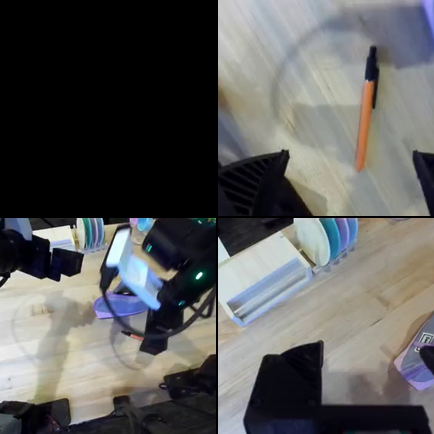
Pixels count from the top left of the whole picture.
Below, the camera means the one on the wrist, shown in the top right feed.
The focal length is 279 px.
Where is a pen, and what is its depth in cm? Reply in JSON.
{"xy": [365, 114], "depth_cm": 30.4}
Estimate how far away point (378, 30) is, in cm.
27.4
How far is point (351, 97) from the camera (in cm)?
30.5
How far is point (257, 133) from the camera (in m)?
0.337
